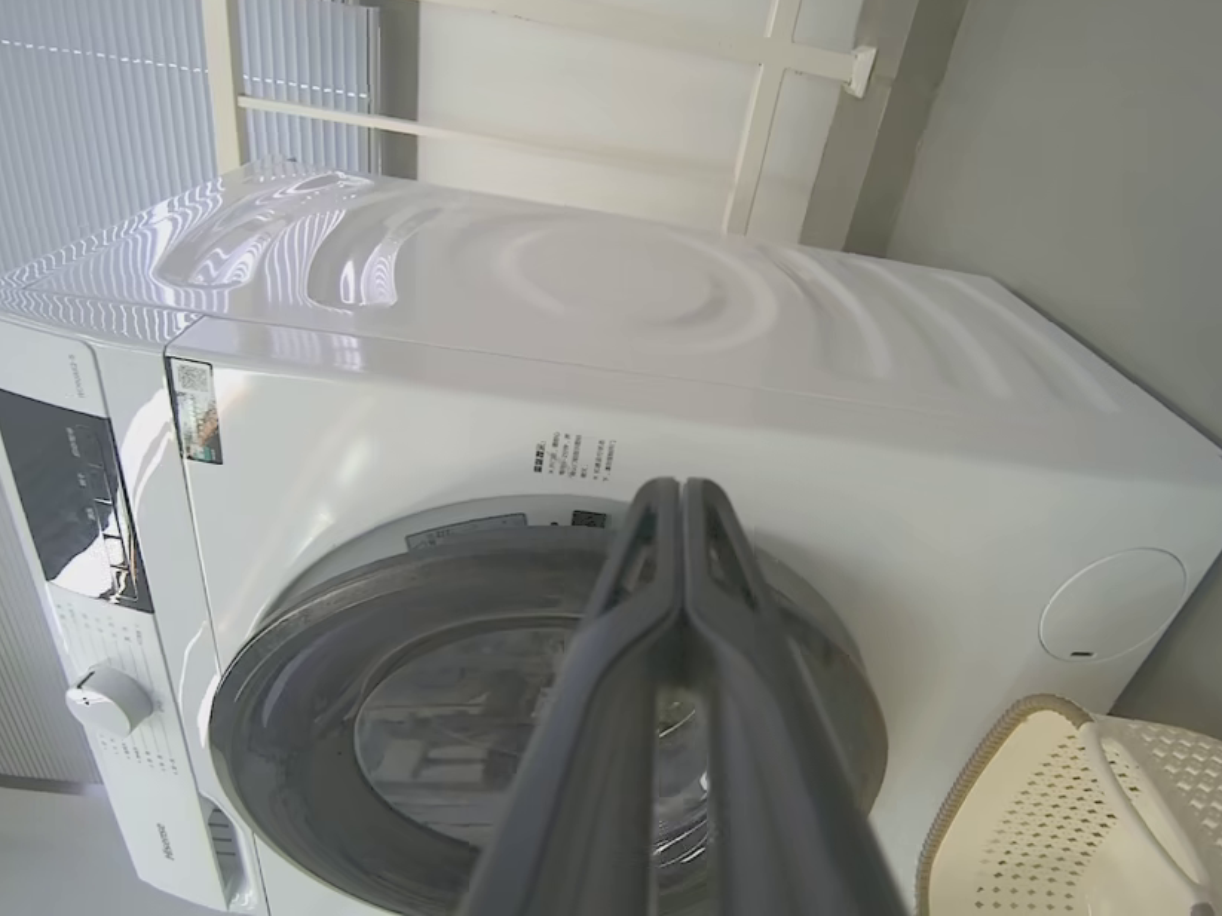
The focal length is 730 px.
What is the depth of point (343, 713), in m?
0.487
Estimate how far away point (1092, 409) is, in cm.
53.5
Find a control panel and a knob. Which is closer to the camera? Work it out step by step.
Control panel: at (66, 499), depth ≈ 43.9 cm
Knob: at (109, 699), depth ≈ 50.4 cm
Depths: 43.9 < 50.4
Answer: control panel
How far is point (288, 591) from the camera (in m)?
0.456
